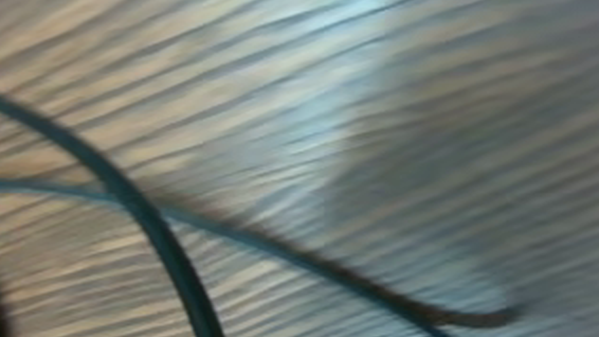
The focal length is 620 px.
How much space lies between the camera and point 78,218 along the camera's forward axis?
18.5 cm

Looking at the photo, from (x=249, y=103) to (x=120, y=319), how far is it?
8.2 centimetres

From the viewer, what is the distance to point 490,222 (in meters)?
0.159

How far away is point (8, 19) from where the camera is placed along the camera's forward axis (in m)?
0.174

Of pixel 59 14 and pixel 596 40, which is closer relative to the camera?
pixel 596 40

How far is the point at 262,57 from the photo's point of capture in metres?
0.161

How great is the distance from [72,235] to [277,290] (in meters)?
0.066

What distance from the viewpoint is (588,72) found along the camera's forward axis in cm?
14.7

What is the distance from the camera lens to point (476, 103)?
0.153m

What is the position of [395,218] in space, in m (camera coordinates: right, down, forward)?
(0.025, 0.013, 0.164)

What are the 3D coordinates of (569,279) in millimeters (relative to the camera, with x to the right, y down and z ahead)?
(67, 28, 159)

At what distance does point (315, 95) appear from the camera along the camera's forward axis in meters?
0.161

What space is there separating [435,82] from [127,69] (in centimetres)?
8.3

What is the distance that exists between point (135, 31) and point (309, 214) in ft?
0.229

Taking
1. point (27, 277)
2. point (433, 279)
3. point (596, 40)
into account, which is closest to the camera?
point (596, 40)

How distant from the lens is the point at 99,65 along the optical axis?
172 millimetres

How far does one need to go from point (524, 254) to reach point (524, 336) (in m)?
0.023

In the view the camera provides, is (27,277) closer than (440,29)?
No

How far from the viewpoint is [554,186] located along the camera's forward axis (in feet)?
0.506

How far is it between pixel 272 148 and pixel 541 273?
2.99 inches

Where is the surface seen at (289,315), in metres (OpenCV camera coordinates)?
(-0.003, 0.042, 0.177)

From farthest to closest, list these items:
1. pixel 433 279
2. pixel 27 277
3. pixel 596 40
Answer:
pixel 27 277 > pixel 433 279 > pixel 596 40
